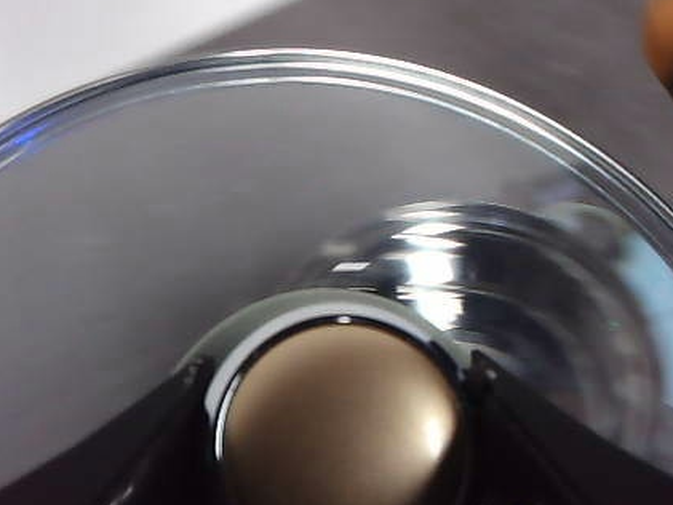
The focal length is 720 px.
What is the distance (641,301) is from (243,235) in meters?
0.10

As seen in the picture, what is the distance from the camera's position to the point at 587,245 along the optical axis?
17.6 cm

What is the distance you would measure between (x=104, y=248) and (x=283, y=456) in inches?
3.28

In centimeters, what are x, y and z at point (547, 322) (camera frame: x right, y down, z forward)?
(5.1, 1.7, 17.4)

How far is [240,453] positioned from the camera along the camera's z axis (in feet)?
0.35

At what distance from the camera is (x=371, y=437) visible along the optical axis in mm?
108

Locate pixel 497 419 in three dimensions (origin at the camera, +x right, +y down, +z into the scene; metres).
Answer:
(0.024, 0.025, 0.110)

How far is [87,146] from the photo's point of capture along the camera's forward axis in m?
0.17

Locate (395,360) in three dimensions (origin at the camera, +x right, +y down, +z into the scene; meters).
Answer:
(0.009, 0.017, 0.112)

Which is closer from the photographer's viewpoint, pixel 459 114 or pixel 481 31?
pixel 459 114

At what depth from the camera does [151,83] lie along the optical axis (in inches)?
6.94

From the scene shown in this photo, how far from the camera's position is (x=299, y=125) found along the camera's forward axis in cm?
17.9

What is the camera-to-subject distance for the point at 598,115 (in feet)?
2.28

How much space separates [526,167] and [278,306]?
0.288ft

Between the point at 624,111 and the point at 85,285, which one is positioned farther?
the point at 624,111

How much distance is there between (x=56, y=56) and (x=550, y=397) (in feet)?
2.39

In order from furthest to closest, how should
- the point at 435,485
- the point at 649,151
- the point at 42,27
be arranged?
the point at 42,27 → the point at 649,151 → the point at 435,485

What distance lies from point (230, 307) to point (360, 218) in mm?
38

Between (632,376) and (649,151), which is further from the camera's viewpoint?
(649,151)

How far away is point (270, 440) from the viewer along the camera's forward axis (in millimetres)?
108

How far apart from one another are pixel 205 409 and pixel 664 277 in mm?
117

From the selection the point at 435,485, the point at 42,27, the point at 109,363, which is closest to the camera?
the point at 435,485

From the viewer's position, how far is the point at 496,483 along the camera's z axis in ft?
0.37
